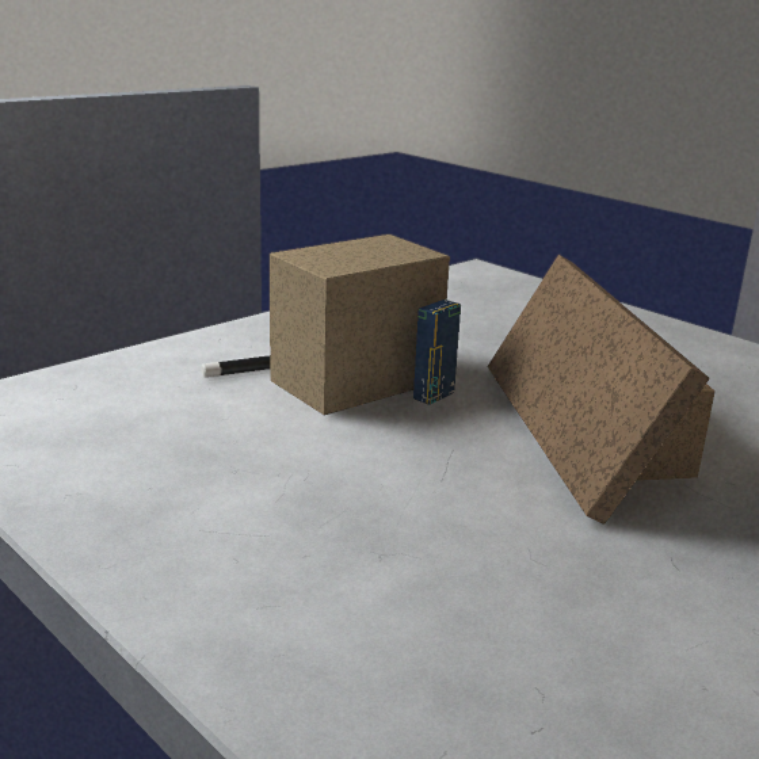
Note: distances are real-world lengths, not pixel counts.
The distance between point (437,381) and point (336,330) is 0.07 m.
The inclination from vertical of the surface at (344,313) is 0°.
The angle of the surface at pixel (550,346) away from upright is 28°.
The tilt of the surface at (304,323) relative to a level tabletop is 90°.
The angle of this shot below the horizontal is 23°.
